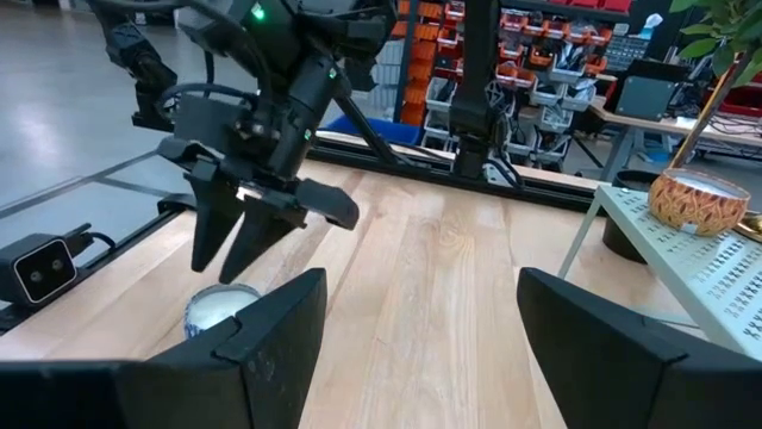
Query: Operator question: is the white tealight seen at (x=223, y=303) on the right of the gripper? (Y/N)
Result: N
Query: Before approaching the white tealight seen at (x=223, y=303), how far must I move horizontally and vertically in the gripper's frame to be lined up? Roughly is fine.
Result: left: 14 cm, then down: 12 cm
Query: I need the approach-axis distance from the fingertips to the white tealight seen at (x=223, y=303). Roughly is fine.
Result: roughly 18 cm
